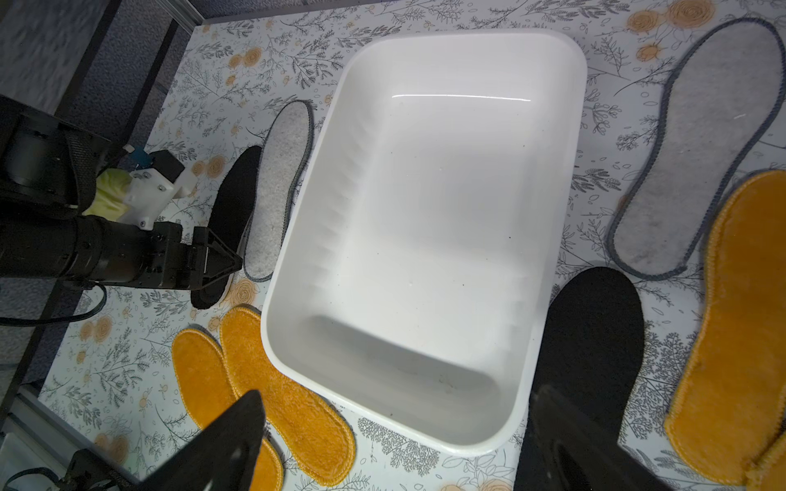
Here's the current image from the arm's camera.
Input: To drag the black insole near column 590, row 356 toward the middle of the image, which side of it do you hold, right or left?
A: right
B: left
Output: B
Input: Sorting items by how far they are from the camera, closest first, does the black insole near column 590, row 356 come after the grey felt insole near column 290, row 135?
A: no
B: yes
Output: A
Input: On which side should I place a label so it stays clear of the black insole near column 590, row 356, right or left?
A: left
B: right
Output: A
Input: If the picture loses rows of pixels from its bottom, does the grey felt insole near column 290, row 135 outlast the black insole near column 590, row 356?
A: yes
B: no
Output: A
Input: In a depth visualization where nearer surfaces are drawn brighter, which would appear brighter, the black insole near column 590, row 356 or the grey felt insole near column 290, row 135?
A: the grey felt insole
B: the black insole
Output: B
